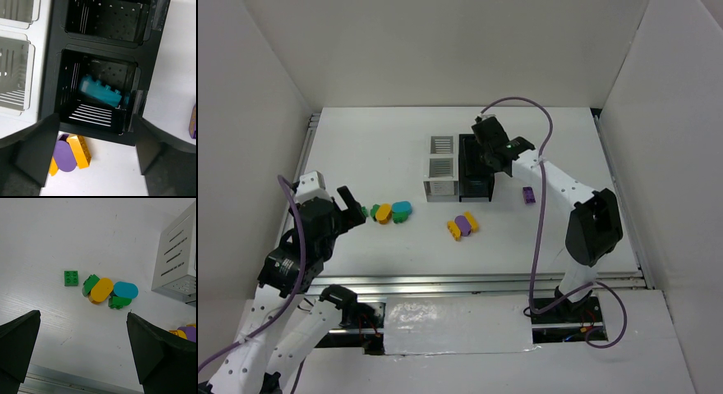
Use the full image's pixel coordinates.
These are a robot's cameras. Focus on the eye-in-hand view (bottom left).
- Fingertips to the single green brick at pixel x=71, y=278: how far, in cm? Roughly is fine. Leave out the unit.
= 23
